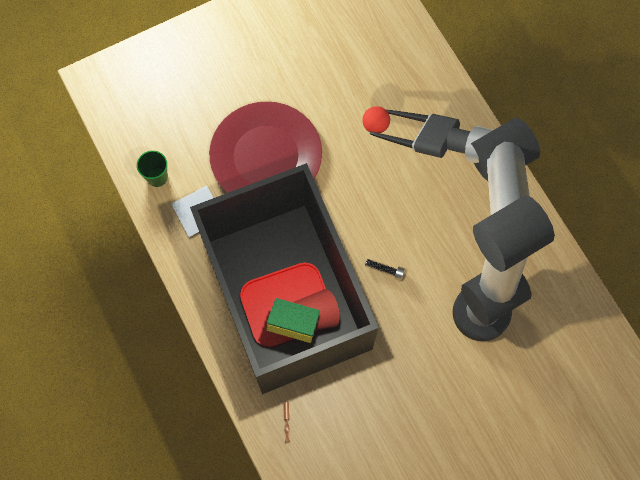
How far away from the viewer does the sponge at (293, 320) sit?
1.94 m.
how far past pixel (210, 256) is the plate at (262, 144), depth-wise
0.31 m.
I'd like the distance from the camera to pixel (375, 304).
2.12 m.
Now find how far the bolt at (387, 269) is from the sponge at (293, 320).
0.29 m.
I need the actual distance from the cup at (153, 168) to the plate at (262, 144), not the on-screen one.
0.26 m.
